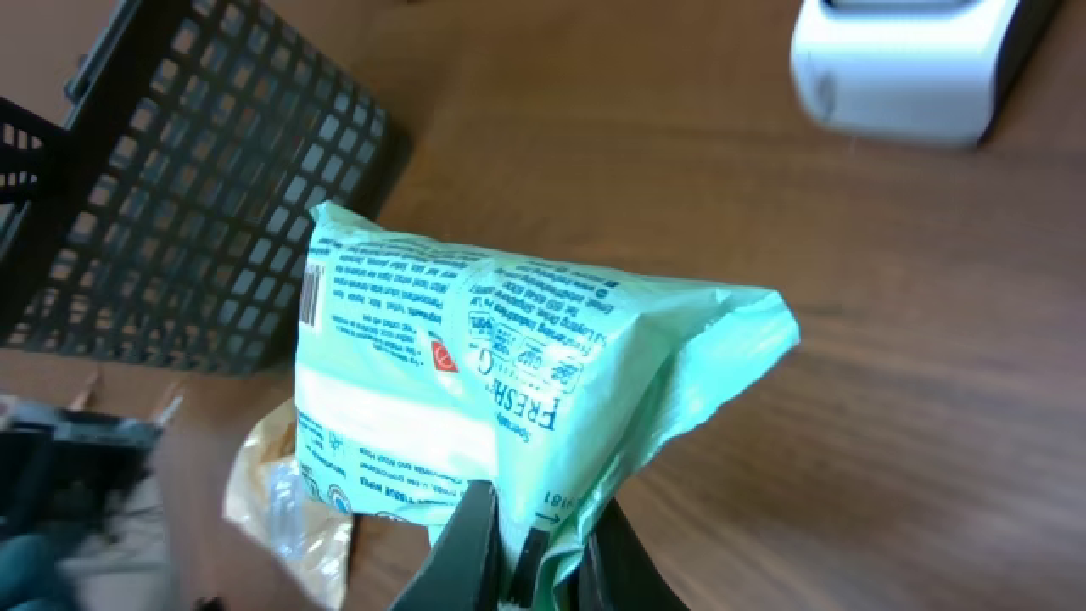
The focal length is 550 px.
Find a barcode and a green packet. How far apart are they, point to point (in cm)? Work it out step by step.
Barcode: pixel (314, 270), depth ≈ 11.5 cm
Green packet: pixel (515, 370), depth ≈ 8.3 cm
Offset in the image plane ≈ 4.7 cm
Depth offset = 11.5 - 8.3 = 3.2 cm
Distance = √(offset in the image plane² + depth offset²) = √(4.7² + 3.2²) = 5.7 cm
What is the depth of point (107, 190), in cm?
45.8
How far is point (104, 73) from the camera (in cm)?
42.0
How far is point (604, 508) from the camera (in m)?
0.078
